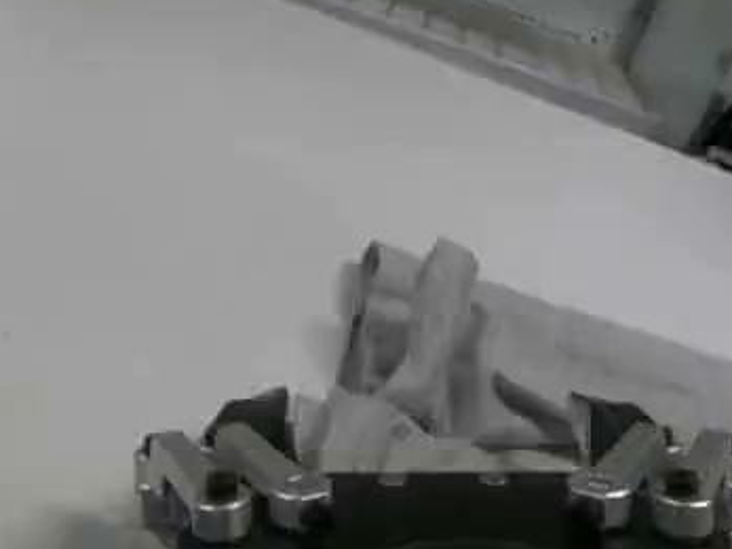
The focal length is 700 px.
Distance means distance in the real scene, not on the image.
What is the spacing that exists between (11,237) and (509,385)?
19.8cm

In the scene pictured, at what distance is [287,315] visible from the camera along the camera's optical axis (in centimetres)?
27.4

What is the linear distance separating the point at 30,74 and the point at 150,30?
12.9cm

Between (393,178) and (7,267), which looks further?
(393,178)

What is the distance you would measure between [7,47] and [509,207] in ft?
0.998

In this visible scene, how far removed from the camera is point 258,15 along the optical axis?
0.592m

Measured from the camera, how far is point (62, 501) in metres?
0.184

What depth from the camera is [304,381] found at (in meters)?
0.247

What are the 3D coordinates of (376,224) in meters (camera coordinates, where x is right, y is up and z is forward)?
(0.006, 0.025, 0.353)

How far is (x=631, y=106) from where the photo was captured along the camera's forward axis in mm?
1022

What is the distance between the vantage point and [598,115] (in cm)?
98.6

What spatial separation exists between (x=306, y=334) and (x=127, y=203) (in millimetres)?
103

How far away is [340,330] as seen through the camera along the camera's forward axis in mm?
276

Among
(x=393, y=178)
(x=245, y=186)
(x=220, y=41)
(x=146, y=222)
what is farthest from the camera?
(x=220, y=41)

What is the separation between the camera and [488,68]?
98.0cm

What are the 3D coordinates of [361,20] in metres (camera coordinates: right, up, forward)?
(-0.006, 0.364, 0.981)

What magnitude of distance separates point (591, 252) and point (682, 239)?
104mm

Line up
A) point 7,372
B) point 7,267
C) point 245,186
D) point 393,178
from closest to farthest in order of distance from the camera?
point 7,372 → point 7,267 → point 245,186 → point 393,178

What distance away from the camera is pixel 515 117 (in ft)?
1.909

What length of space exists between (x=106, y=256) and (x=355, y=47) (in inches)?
15.35

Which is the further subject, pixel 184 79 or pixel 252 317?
pixel 184 79

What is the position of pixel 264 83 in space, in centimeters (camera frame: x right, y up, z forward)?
(-6.8, 12.9, 46.8)
